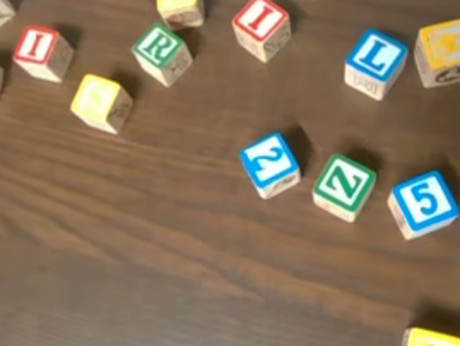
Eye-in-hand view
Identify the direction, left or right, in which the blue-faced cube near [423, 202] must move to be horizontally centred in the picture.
Left
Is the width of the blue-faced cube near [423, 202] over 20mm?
Yes
